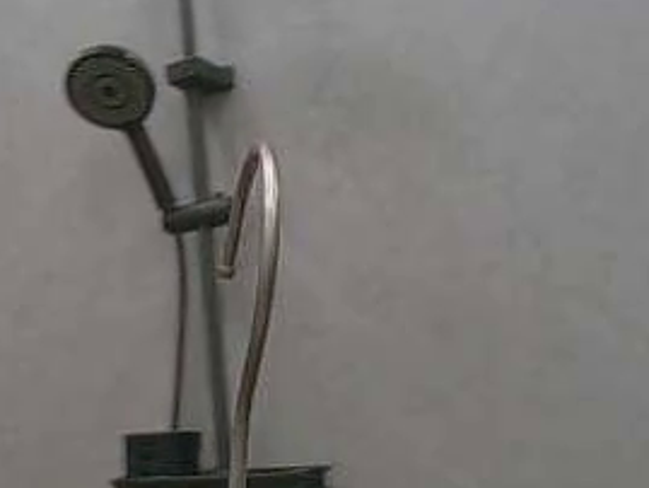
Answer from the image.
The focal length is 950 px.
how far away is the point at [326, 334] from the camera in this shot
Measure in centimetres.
approximately 128.2 centimetres
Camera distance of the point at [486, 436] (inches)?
approximately 46.9 inches
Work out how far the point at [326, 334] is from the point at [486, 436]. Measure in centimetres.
approximately 24.6 centimetres
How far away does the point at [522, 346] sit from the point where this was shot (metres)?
approximately 1.187 metres
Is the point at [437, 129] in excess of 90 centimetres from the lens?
yes
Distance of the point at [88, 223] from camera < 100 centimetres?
no
